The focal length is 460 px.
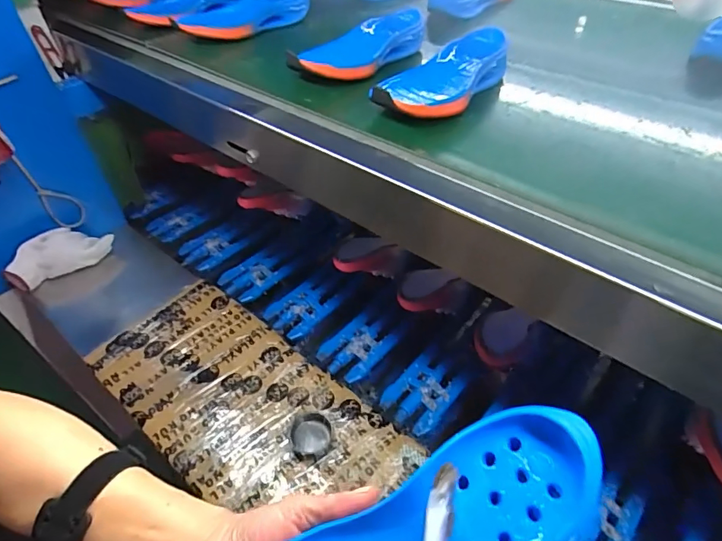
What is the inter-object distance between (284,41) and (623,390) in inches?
32.00

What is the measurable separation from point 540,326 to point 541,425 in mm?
526

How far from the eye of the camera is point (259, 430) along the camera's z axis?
65.9cm

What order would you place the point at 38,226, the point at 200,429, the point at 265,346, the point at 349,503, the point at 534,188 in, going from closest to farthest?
the point at 349,503, the point at 534,188, the point at 200,429, the point at 265,346, the point at 38,226

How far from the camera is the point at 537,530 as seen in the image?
23.5 cm

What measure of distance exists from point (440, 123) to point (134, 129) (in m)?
0.752

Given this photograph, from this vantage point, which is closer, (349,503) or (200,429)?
(349,503)

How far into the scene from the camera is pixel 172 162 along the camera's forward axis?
1.054 meters

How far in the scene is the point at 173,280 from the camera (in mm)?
1020

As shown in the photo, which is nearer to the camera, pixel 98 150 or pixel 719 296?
pixel 719 296

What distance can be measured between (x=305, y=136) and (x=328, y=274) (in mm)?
433

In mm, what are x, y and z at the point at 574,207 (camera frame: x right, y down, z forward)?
(184, -54, 397)

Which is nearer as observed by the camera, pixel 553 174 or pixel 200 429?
pixel 553 174

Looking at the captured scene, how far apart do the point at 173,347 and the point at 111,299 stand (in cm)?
36.8

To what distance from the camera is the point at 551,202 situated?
40.5 cm

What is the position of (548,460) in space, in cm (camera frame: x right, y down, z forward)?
(10.2, 10.3, 25.1)

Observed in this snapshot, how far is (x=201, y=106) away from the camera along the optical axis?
593 millimetres

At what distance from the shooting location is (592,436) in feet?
0.800

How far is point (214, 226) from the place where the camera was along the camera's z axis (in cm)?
103.2

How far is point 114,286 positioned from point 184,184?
0.281 metres

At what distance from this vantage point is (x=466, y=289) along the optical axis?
2.699ft

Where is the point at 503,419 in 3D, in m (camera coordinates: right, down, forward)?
(0.081, 0.085, 0.261)

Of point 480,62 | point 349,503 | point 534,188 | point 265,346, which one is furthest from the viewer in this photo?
point 265,346
